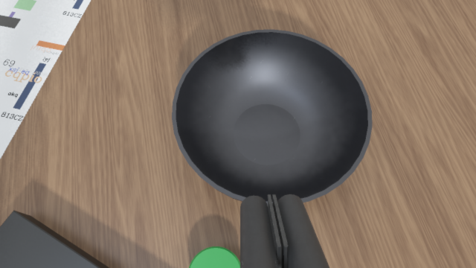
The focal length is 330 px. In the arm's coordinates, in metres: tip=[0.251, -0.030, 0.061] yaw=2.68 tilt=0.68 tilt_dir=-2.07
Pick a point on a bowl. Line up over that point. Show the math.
Bowl: at (271, 116)
Spot straight below the gripper: (256, 248)
Error right in the picture: about 0.020 m
Error up in the picture: about 0.113 m
Picture right, in the arm's axes = (cos(yaw), sin(yaw)) = (cos(2.68), sin(2.68)) = (-0.895, 0.445)
Picture up, in the arm's axes = (-sin(yaw), cos(yaw)) = (-0.445, -0.895)
Move = error right * picture right + error up * picture up = 0.020 * (-0.895, 0.445) + 0.113 * (-0.445, -0.895) = (-0.068, -0.092) m
Goal = tip + move = (0.251, -0.030) + (-0.068, -0.092) = (0.183, -0.122) m
Length of the move = sqrt((-0.068)^2 + (-0.092)^2) = 0.114 m
Lined up before moving (within 0.02 m)? 0.114 >= 0.02, so no
